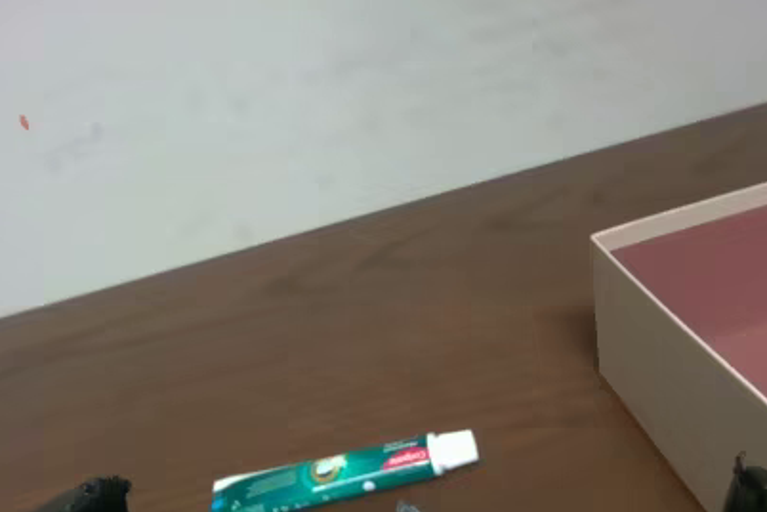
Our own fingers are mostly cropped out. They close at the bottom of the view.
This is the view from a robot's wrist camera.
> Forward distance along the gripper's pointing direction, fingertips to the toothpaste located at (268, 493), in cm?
16.9cm.
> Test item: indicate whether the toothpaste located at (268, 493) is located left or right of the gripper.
Left.
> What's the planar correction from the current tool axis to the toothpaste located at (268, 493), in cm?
Left 7.6cm, then down 16.7cm.
